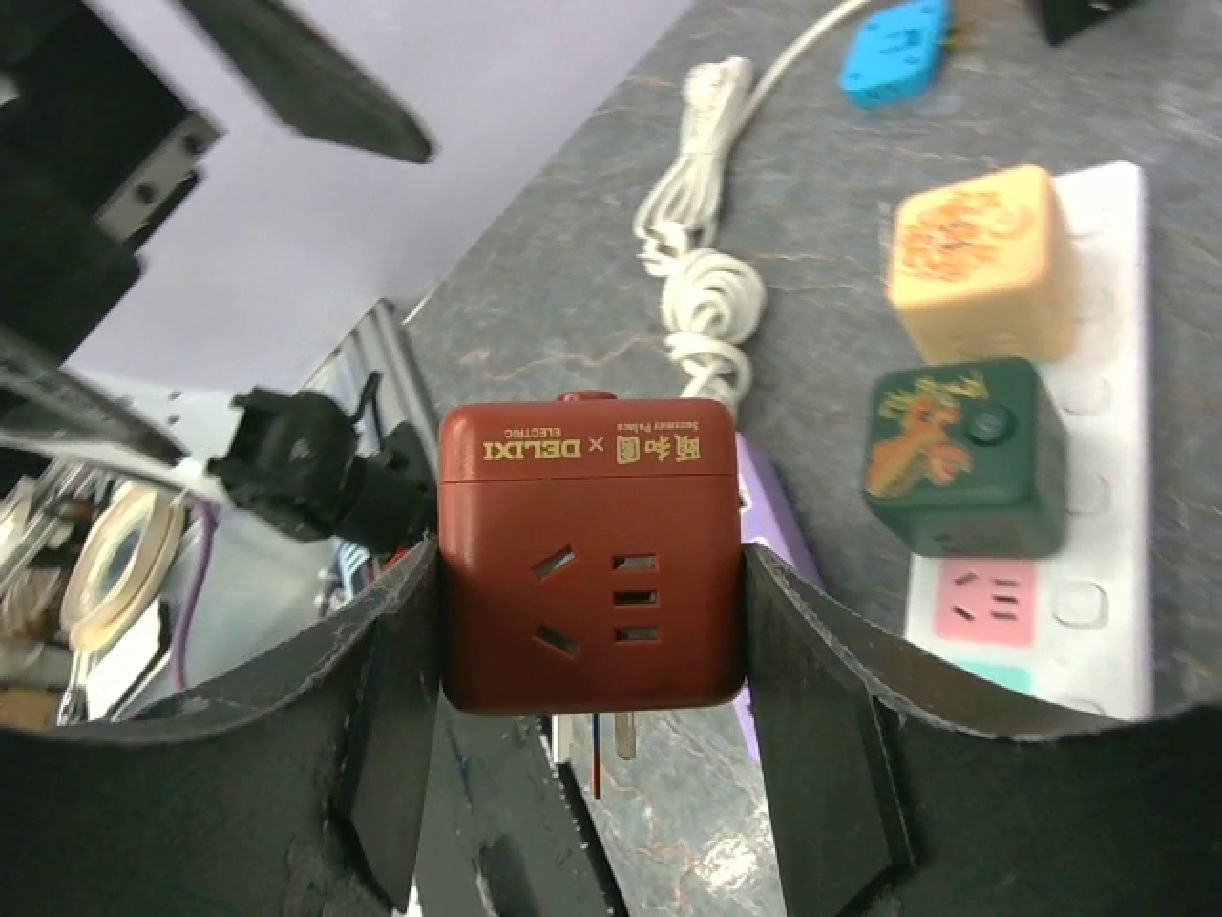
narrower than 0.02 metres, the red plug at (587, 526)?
Nope
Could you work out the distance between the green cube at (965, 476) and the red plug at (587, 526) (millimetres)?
164 millimetres
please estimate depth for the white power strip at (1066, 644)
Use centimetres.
26 centimetres
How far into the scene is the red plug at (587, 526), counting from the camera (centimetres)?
13 centimetres
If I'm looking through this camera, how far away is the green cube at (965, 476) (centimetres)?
24 centimetres
